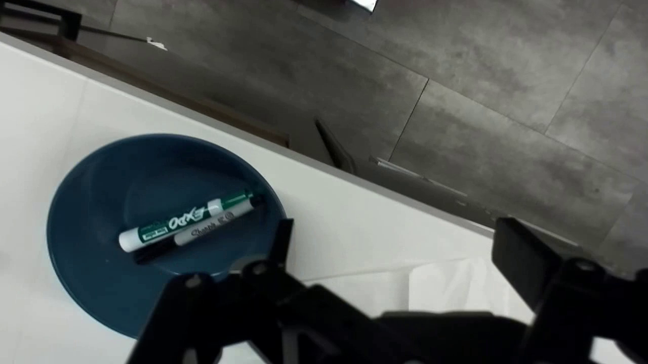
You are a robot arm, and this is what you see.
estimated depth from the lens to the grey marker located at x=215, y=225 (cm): 31.9
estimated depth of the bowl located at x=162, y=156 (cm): 29.9
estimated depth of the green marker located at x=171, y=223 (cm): 32.4
